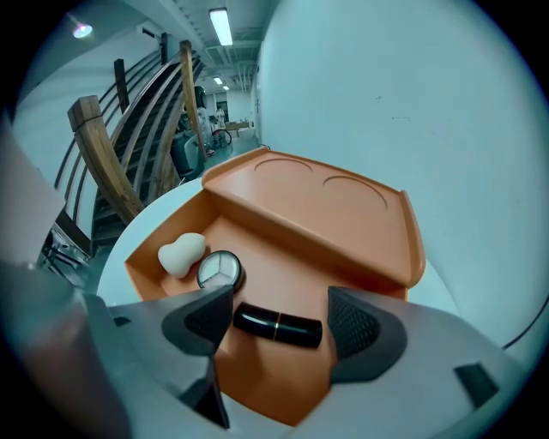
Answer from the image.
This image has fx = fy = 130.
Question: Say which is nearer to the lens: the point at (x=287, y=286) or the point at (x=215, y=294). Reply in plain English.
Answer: Pretty sure it's the point at (x=215, y=294).

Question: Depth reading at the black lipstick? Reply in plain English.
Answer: It's roughly 3.4 inches from the lens.

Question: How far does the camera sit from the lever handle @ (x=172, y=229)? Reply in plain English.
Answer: There isn't a lever handle in this view.

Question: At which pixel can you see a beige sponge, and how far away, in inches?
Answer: (x=182, y=255), 4.6 inches

